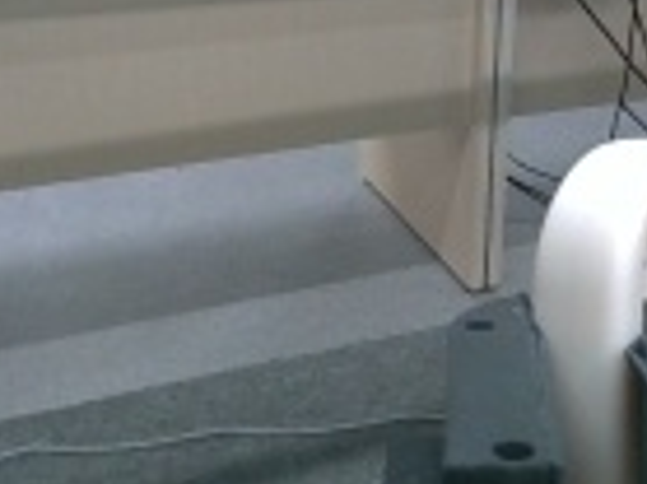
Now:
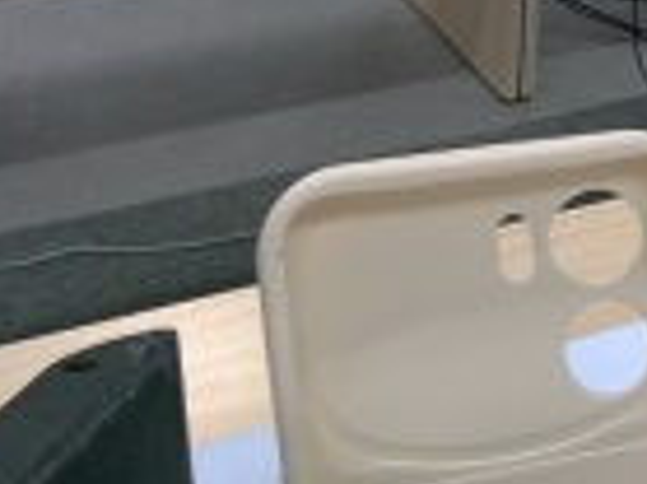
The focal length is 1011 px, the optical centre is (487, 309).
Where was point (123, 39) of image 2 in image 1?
[89, 227]
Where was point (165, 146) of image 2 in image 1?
[127, 338]
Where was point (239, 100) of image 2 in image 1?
[205, 289]
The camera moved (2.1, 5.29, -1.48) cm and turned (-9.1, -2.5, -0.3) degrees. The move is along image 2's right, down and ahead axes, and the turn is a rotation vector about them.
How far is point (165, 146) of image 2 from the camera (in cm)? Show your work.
Match in image 1: (127, 338)
Lens distortion: small
With the camera's turn undone = (127, 338) rotated by (9.1, 2.5, 0.3) degrees = (174, 176)
Disparity in y = 176 − 146 = 30 px
Pixels from centre = 176 − 309 = -133 px
Depth = (focal length × move down − pixels from centre × move ahead) / disparity = (1011 × 5.29 − (-133) × (-1.48)) / 30 = (5348.19 − 196.84) / 30 = 5151.35 / 30 = 171.7 cm
